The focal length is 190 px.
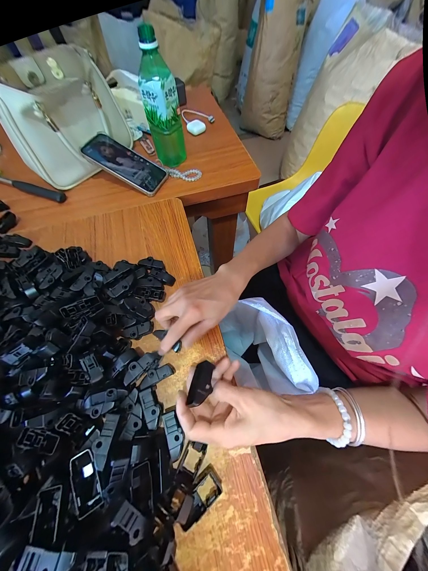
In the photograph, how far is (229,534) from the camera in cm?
20.3

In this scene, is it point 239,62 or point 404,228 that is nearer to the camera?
point 404,228

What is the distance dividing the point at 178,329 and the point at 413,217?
26.5 centimetres

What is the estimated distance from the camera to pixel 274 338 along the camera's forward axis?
0.350m

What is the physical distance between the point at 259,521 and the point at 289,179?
971mm

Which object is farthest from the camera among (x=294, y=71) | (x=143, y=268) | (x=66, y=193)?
(x=294, y=71)

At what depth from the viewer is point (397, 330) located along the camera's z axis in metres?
0.190

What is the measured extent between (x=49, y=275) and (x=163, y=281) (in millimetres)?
176

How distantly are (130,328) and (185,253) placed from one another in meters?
0.163

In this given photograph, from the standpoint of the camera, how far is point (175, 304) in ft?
0.839

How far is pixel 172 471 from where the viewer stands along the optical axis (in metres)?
0.214

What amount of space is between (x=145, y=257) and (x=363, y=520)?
45.8 centimetres

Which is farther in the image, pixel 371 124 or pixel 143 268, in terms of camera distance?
pixel 143 268

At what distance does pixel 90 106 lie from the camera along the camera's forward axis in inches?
15.17

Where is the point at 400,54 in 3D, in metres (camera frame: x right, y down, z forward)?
(0.669, -0.826, 0.673)

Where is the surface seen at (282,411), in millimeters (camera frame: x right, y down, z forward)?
(69, 127, 189)

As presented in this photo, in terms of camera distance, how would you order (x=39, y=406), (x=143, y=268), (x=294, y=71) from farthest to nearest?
(x=294, y=71) > (x=143, y=268) > (x=39, y=406)

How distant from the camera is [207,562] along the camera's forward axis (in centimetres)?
19.5

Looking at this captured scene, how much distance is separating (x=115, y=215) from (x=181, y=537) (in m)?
0.491

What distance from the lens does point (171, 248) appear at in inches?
14.25

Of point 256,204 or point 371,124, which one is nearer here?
point 371,124

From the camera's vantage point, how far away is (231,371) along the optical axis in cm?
23.9

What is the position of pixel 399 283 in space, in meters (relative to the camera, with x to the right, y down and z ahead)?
(0.194, -0.002, 0.196)
